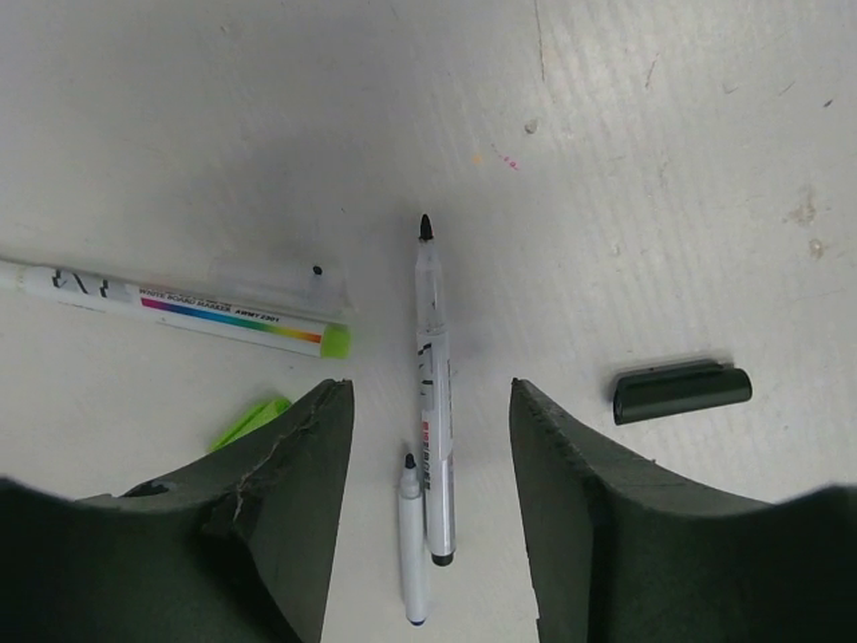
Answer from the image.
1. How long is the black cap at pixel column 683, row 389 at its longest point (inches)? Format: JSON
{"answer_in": 1.6}
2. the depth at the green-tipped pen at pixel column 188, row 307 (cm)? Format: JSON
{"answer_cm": 16.1}
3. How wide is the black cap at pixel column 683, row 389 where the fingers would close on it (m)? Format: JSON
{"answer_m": 0.016}
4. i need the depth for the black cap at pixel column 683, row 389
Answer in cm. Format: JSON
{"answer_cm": 16.5}
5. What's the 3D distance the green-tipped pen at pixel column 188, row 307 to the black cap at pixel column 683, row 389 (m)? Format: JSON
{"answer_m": 0.157}
